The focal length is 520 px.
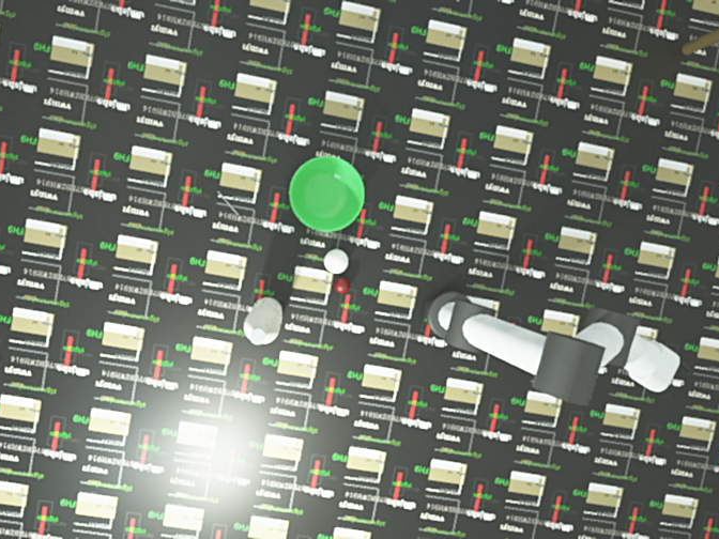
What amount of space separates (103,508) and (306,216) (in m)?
0.894

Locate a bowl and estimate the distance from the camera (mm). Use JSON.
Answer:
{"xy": [326, 194], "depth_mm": 1287}

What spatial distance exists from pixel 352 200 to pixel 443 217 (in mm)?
238

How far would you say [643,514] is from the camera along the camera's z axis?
1452 millimetres

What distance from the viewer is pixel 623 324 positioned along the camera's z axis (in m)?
1.038

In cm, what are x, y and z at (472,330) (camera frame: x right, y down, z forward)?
(23.6, 12.9, 111.4)

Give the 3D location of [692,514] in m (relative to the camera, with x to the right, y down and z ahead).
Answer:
(0.903, 0.667, 1.468)

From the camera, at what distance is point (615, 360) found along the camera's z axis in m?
1.041

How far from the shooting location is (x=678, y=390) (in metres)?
1.437

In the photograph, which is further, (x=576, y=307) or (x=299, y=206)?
(x=576, y=307)

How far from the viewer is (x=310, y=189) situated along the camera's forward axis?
1280 millimetres

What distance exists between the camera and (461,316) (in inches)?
45.36

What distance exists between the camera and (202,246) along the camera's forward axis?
1.264 meters

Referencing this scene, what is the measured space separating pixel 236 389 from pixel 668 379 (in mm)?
963

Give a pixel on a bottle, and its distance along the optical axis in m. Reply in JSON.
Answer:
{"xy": [263, 321], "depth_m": 1.066}

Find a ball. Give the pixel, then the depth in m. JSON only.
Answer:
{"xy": [336, 261], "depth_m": 1.249}

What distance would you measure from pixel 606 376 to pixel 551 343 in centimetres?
63.5

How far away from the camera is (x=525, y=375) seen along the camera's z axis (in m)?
1.385

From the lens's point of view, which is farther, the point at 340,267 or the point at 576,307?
the point at 576,307

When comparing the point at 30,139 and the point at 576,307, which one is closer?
the point at 30,139
